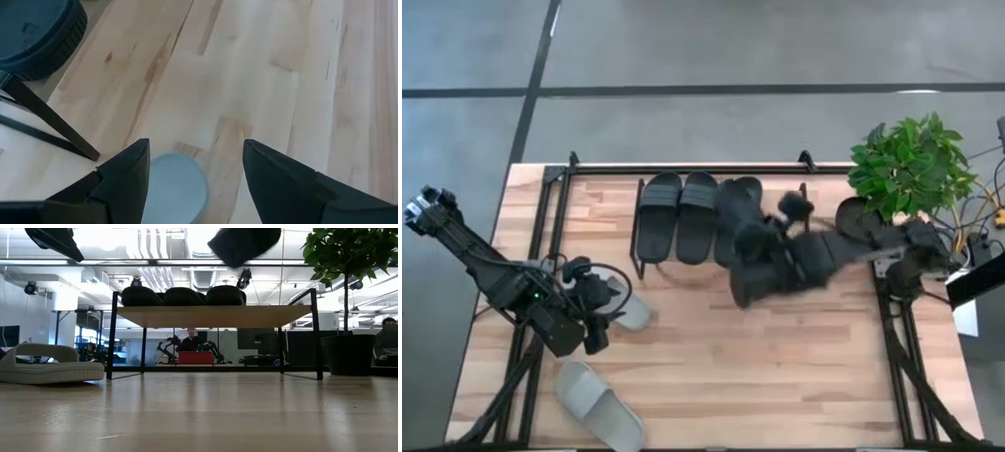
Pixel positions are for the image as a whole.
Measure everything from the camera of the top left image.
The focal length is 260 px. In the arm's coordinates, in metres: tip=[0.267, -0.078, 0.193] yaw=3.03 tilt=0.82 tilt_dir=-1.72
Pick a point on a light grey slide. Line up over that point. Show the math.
Light grey slide: pixel (172, 196)
Going straight down, the gripper lands at: (178, 198)
Error right in the picture: about -0.006 m
Error up in the picture: about 0.001 m
Picture right, in the arm's axes = (cos(yaw), sin(yaw)) = (cos(3.03), sin(3.03)) = (-0.994, 0.111)
Picture up, in the arm's axes = (-sin(yaw), cos(yaw)) = (-0.111, -0.994)
Move = error right * picture right + error up * picture up = -0.006 * (-0.994, 0.111) + 0.001 * (-0.111, -0.994) = (0.006, -0.002) m
Goal = tip + move = (0.267, -0.078) + (0.006, -0.002) = (0.273, -0.080) m
Length of the move = sqrt(0.006^2 + (-0.002)^2) = 0.006 m
Lined up before moving (within 0.02 m)? 0.006 < 0.02, so yes
